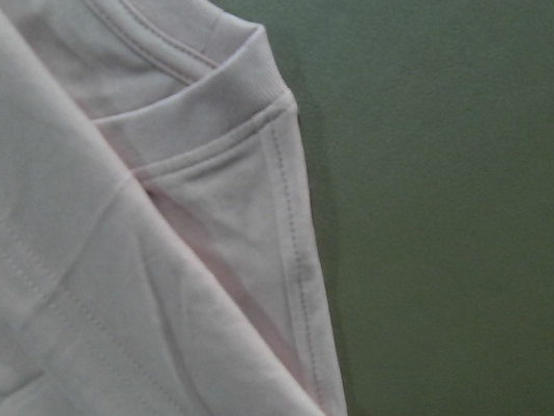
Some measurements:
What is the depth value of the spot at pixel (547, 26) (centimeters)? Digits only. 13.5
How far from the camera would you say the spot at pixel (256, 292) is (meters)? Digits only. 0.142
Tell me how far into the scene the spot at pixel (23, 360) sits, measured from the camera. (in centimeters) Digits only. 14.5
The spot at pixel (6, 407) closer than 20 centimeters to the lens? Yes.
